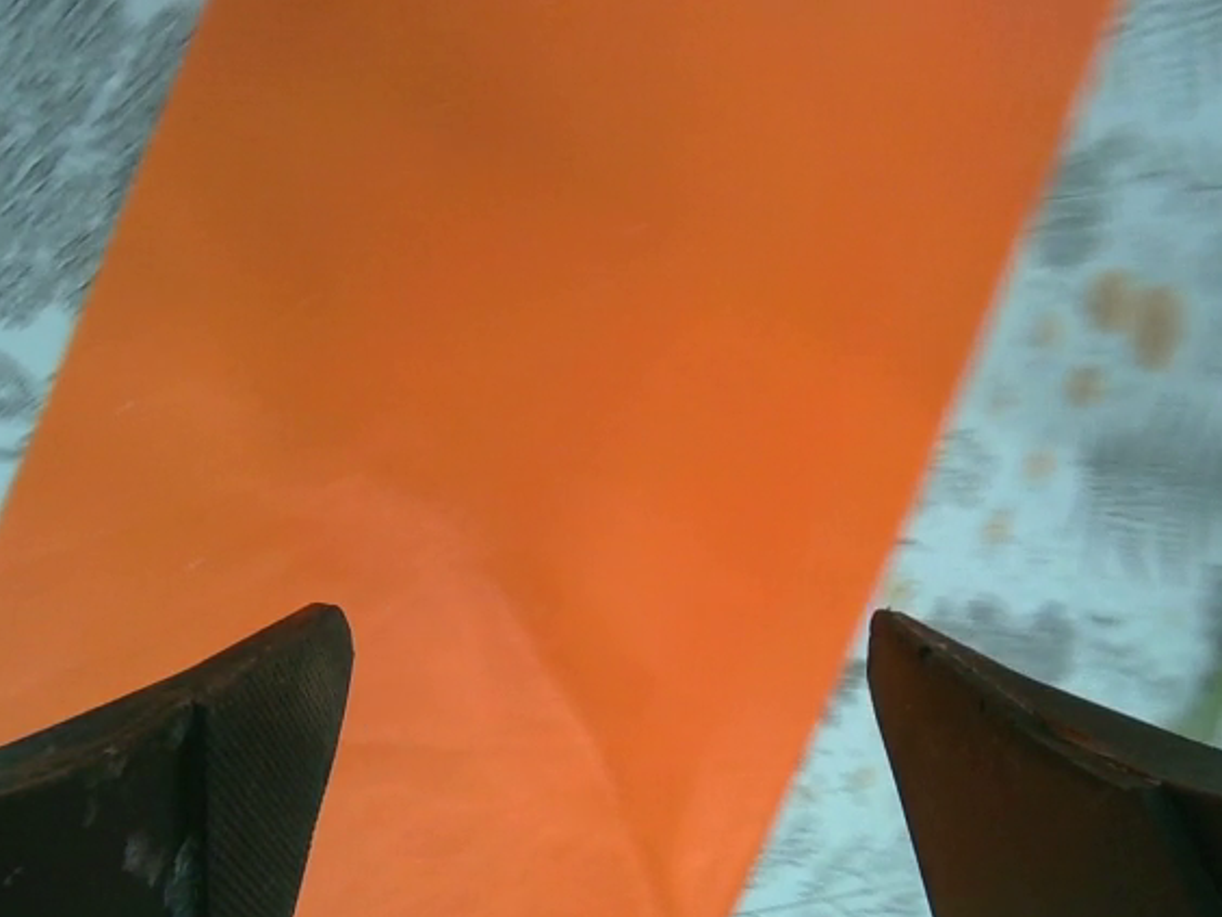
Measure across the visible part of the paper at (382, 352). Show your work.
Physical span ~ 28.3 cm
Edges: (114, 243), (882, 557)
Span in the image = sqrt((882 - 114)**2 + (557 - 243)**2) = 830 px
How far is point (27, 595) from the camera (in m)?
0.212
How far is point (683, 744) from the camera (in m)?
0.316
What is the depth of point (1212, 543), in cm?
45.7
